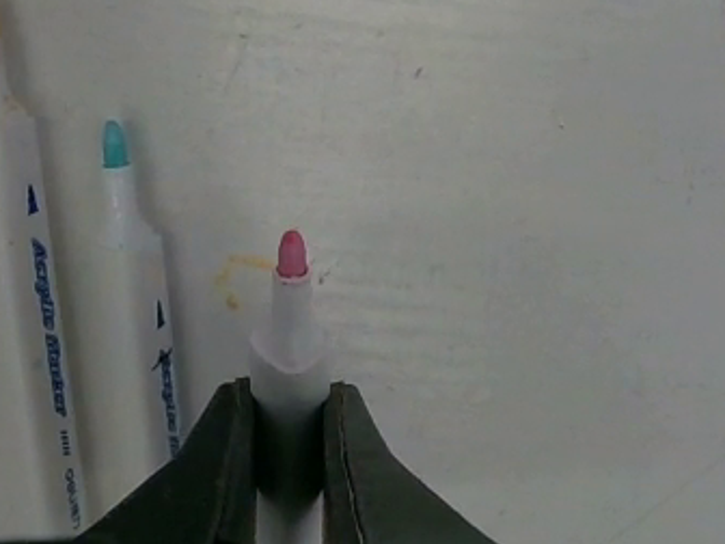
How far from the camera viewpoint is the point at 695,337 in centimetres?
18.8

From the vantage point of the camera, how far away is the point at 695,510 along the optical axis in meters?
0.203

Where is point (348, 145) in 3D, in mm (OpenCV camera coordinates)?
(-3, -23, 154)

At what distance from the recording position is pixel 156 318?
6.02 inches

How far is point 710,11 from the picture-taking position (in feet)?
0.546

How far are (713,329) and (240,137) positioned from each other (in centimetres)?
11.1

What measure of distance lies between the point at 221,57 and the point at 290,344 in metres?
0.050

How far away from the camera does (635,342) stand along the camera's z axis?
0.184 metres

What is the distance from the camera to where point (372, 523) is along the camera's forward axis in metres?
0.087

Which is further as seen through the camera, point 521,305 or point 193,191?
point 521,305

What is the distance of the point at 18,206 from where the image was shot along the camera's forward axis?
0.136 m

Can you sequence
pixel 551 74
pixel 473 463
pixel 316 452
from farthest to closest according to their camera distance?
pixel 473 463 → pixel 551 74 → pixel 316 452

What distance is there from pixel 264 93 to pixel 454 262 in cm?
4.9

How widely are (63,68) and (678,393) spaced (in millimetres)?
144

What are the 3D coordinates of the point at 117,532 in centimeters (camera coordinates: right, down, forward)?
(-2.4, 2.6, 8.2)

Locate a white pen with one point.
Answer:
[290,327]

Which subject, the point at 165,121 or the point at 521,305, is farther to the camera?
the point at 521,305

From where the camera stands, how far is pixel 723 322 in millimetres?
189
